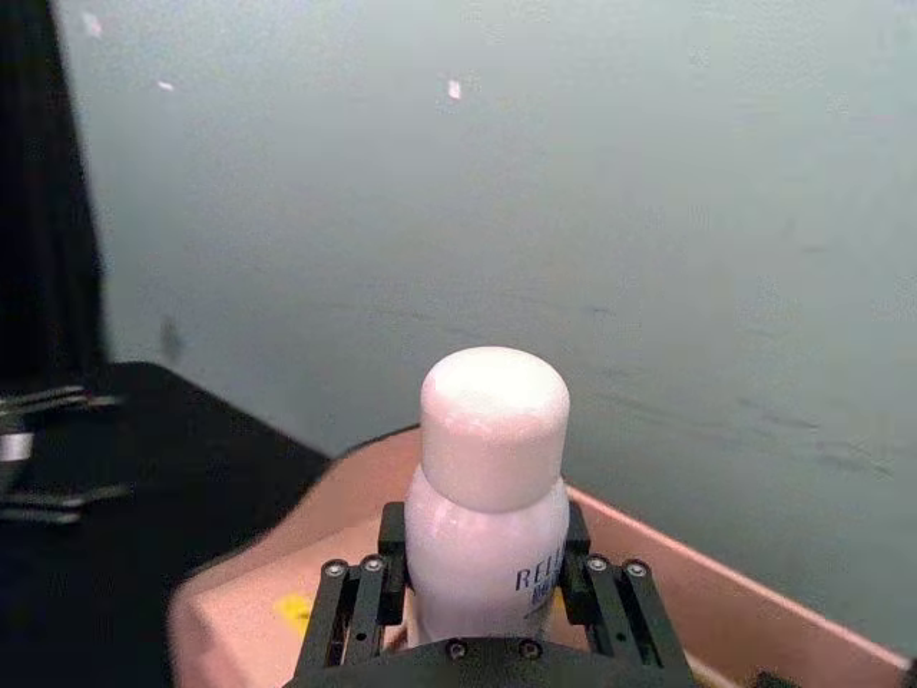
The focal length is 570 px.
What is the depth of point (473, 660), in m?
0.10
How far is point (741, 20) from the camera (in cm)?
29.8
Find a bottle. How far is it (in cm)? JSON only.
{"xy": [485, 505], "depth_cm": 12.3}
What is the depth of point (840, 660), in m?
0.23
